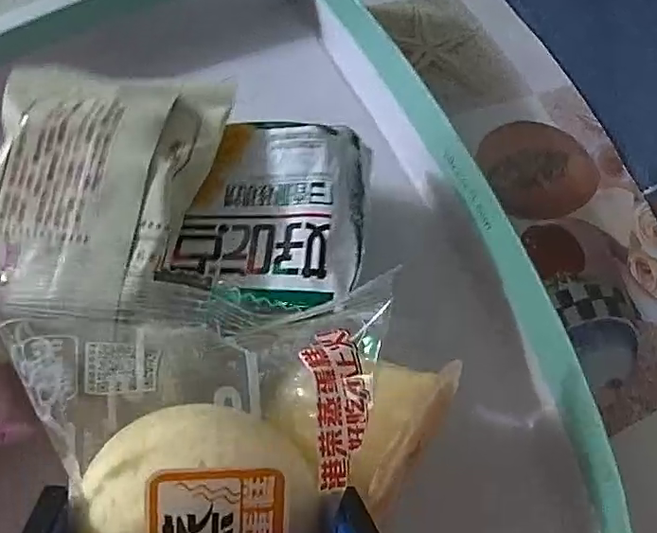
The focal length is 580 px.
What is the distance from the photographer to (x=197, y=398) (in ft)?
0.365

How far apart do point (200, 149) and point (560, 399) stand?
11.7 cm

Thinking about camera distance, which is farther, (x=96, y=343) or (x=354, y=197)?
(x=354, y=197)

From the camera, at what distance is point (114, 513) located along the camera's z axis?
0.093 meters

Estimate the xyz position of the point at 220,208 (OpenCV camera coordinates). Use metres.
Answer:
(-0.027, -0.015, 0.148)

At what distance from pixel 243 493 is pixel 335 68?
161 mm

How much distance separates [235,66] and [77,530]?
16.8cm

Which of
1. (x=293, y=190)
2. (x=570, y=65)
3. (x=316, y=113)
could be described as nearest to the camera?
(x=293, y=190)

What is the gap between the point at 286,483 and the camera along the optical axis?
0.102 metres

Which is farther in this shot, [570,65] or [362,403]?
[570,65]

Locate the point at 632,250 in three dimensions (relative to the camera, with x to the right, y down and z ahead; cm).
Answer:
(11.4, -0.9, 19.6)

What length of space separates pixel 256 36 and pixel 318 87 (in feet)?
0.111

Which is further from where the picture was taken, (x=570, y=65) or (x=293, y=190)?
(x=570, y=65)

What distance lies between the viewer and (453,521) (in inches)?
6.04

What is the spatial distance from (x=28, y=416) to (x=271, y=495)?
0.069m

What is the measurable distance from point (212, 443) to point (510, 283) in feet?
0.331

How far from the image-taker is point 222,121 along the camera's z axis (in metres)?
0.148

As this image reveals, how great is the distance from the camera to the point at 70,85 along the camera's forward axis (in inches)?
5.72

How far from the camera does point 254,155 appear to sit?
15.5 centimetres

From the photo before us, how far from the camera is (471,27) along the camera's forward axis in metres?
0.229

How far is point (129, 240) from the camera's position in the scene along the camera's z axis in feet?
0.420

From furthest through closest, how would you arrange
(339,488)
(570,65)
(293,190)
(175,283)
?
(570,65)
(293,190)
(175,283)
(339,488)

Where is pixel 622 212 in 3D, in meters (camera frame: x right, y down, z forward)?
(0.113, -0.023, 0.202)
